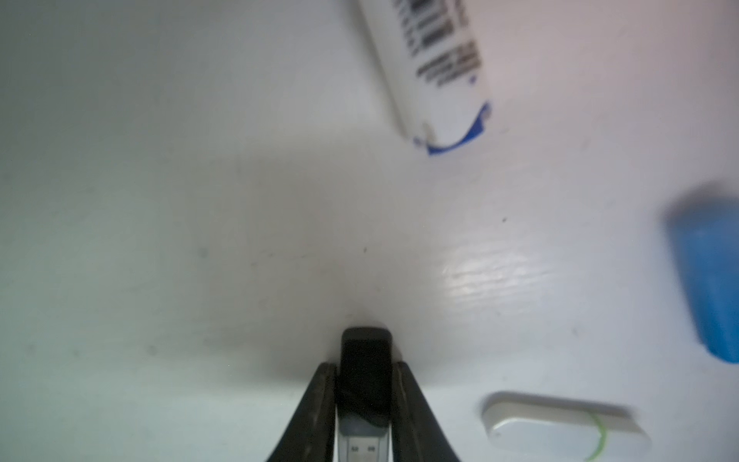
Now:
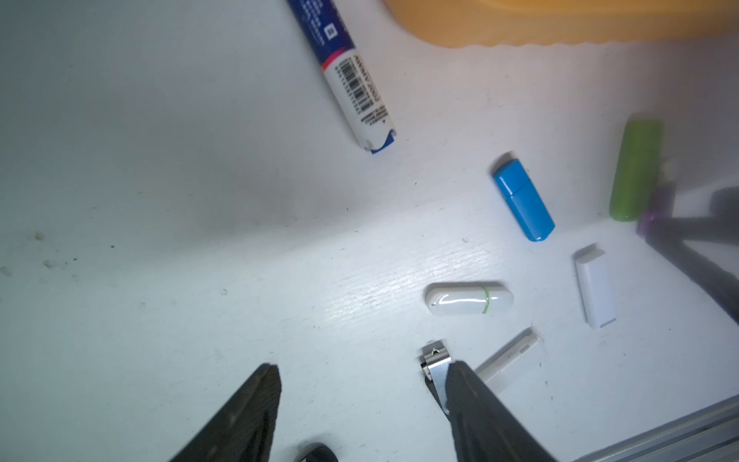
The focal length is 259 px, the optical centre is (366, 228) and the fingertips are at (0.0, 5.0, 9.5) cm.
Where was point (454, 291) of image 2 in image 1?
[540, 417]
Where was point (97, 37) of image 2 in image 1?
out of view
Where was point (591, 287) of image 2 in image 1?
out of view
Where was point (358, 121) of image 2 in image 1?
[410, 76]
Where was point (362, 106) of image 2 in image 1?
[424, 36]
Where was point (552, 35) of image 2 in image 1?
out of view
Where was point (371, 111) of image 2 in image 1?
[446, 49]
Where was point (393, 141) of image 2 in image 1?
[481, 131]
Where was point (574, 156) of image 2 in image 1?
out of view
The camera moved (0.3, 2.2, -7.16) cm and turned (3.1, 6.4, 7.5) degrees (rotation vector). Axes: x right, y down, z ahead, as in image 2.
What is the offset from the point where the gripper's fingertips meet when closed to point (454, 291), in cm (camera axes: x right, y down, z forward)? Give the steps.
Match in image 1: (540, 417)
Lens distortion: small
With the camera's turn undone = (540, 417) rotated by (-3.1, -6.4, -7.5) degrees = (529, 403)
Parallax in y = 403 - 291 = 112 px
Pixels from centre = 403 - 228 = 175 px
Depth = (focal length · move down - pixels from centre · move ahead) / parallax = (259 · 2.2 - 175 · (-7.16)) / 112 = (569.8 - (-1253)) / 112 = 1822.8 / 112 = 16.3 cm
Right of the camera ≈ 5.5 cm
Down from the camera ≈ 3.7 cm
From the fingertips = (right, down, depth) - fingertips = (5.5, 3.7, 16.3) - (0.0, 5.0, 9.5) = (5.5, -1.3, 6.8) cm
Between the fingers? no
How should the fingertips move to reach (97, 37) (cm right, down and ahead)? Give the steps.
Match in image 1: out of view, so can't triangulate
Depth ≈ 12.1 cm
Right of the camera ≈ -12.6 cm
Down from the camera ≈ -8.4 cm
From the fingertips = (right, down, depth) - fingertips = (-12.6, -8.4, 12.1) - (0.0, 5.0, 9.5) = (-12.6, -13.4, 2.6) cm
Between the fingers? no
